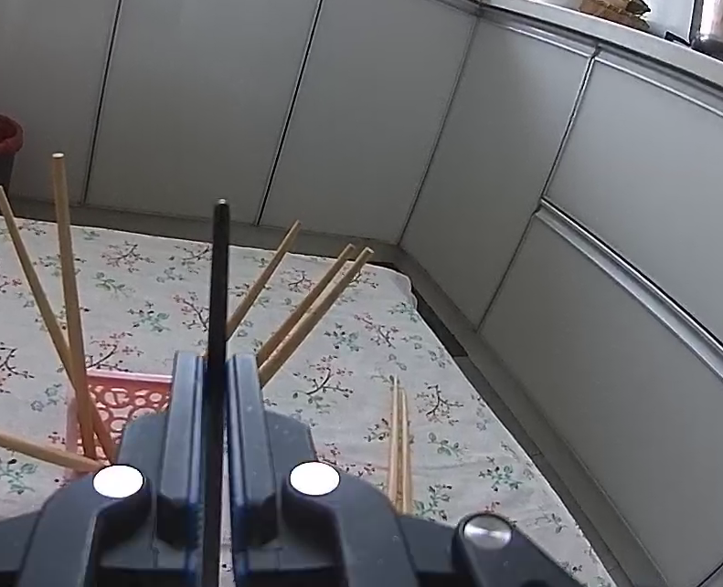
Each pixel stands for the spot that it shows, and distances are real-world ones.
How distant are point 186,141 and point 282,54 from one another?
27.1 centimetres

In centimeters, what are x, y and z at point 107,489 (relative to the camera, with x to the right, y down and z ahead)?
(-3.5, 2.9, 7.1)

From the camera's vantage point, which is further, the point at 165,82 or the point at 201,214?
the point at 201,214

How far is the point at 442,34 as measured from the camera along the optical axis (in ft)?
3.938

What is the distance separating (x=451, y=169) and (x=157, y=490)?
4.309ft

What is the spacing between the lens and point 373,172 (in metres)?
1.331

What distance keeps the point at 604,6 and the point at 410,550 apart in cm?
152.1

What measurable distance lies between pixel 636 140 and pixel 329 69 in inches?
25.59

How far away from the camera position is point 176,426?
3.46 inches

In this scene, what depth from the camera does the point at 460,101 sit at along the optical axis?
50.72 inches

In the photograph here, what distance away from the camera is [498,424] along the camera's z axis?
554 mm

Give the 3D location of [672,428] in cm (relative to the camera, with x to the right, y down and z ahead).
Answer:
(51.3, 22.3, 79.1)

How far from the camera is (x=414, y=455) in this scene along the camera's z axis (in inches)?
18.85

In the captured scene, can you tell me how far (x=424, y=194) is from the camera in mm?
1409

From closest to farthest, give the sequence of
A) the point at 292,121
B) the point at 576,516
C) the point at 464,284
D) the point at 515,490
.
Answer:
the point at 515,490 < the point at 576,516 < the point at 292,121 < the point at 464,284

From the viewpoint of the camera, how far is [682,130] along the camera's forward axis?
79.3 centimetres

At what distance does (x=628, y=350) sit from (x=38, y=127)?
116.5cm

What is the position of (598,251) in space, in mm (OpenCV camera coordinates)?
(433, -63, 953)

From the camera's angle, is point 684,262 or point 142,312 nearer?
point 142,312

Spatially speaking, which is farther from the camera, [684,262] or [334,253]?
[334,253]

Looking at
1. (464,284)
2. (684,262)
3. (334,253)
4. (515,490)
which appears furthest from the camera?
(334,253)

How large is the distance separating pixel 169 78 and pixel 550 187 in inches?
30.75

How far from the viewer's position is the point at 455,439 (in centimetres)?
51.6
